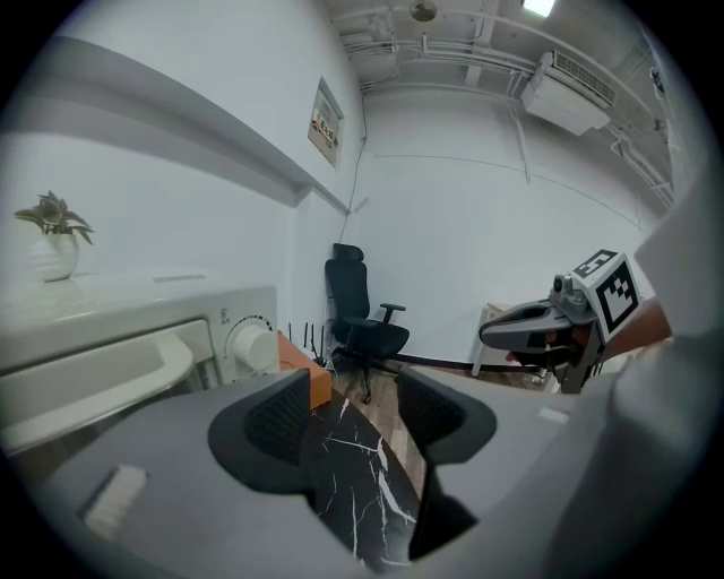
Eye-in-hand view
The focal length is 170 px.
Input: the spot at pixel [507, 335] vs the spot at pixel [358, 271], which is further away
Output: spot at pixel [358, 271]
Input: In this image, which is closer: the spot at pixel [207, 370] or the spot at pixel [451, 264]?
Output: spot at pixel [207, 370]
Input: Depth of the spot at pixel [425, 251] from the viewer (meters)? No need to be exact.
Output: 1.5
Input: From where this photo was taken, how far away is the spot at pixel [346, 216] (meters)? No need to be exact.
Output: 1.5
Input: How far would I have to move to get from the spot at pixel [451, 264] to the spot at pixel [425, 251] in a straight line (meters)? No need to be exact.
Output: 0.3
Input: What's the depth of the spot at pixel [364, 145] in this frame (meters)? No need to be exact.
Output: 1.5
